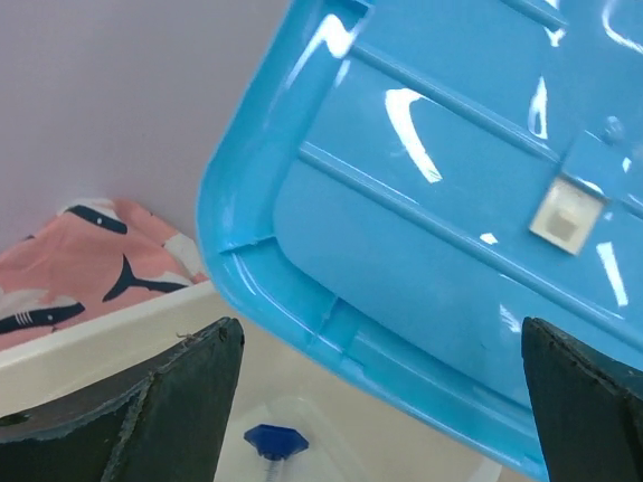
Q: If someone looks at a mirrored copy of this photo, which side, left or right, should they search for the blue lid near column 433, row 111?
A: Left.
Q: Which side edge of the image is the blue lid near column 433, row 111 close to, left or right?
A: Right.
